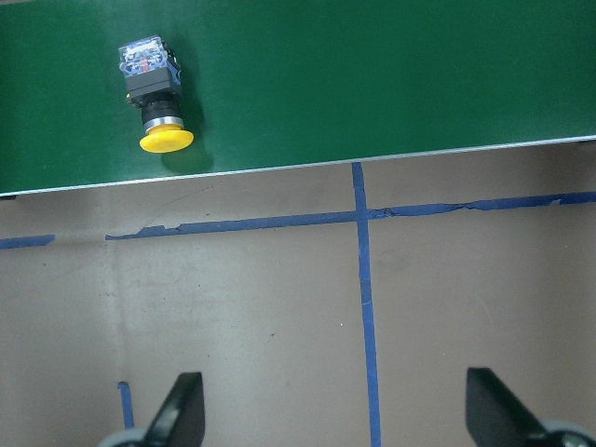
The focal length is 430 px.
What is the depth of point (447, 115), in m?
0.33
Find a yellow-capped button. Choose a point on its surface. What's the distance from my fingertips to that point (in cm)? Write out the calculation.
Where the fingertips would meet: pixel (332, 380), depth: about 16.0 cm
Yellow-capped button: pixel (164, 139), depth: about 31.3 cm
Forward = object depth - fingertip depth = 31.3 - 16.0 = 15.3 cm
Right of the fingertips: about -11.0 cm
Down from the fingertips: about -12.0 cm
Total distance = sqrt(forward^2 + right^2 + down^2) = sqrt(15.3^2 + (-11.0)^2 + (-12.0)^2) = 22.3 cm
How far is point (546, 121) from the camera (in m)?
0.32
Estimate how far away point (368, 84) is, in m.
0.33
